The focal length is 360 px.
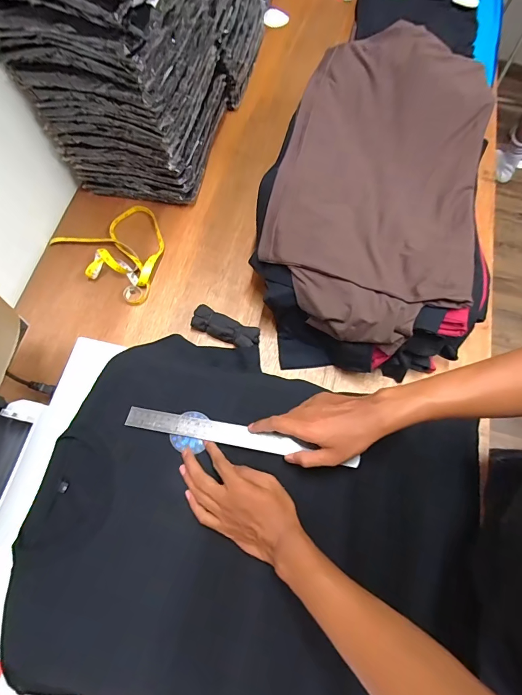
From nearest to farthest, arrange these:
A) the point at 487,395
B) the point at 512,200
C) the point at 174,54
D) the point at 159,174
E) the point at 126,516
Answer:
the point at 487,395 < the point at 126,516 < the point at 174,54 < the point at 159,174 < the point at 512,200

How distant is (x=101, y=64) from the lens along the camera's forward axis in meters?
0.50

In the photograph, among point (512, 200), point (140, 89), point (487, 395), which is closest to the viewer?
point (487, 395)

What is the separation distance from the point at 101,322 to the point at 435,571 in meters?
0.66

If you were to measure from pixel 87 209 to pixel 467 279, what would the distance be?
2.456 feet

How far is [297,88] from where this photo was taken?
94.5cm

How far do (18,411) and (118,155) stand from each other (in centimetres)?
48.5

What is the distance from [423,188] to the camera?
25.51 inches

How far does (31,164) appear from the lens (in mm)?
684

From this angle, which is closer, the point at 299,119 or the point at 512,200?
the point at 299,119

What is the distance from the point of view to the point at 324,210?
0.60 metres

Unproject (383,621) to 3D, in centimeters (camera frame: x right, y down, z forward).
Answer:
(11.4, 25.7, 33.5)

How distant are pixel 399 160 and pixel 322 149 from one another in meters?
0.15

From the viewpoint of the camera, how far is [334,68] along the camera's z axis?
661 millimetres

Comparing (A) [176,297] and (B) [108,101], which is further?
(A) [176,297]

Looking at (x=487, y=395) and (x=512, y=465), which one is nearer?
(x=487, y=395)

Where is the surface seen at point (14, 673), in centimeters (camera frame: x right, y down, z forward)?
(-28.7, 38.0, 41.8)

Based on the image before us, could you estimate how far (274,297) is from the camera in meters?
0.61

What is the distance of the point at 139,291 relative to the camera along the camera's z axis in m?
0.69

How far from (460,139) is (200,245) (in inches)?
20.98

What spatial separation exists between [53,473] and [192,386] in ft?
0.71

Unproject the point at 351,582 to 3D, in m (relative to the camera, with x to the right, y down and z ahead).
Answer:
(0.096, 0.251, 0.382)

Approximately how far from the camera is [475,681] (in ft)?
0.94
